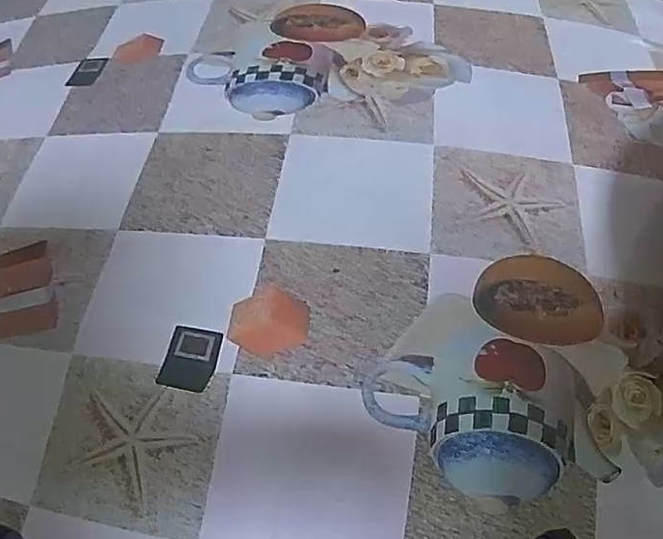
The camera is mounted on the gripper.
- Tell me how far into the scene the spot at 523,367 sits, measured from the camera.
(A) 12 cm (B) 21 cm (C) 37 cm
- B
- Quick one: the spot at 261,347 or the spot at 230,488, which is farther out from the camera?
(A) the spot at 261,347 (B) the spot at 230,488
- A
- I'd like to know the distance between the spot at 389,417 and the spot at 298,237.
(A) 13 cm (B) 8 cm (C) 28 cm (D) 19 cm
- B
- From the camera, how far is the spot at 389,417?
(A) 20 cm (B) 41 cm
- A
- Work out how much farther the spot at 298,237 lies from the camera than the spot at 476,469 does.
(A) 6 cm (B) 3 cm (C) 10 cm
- A
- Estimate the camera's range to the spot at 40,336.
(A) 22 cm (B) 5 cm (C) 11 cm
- A
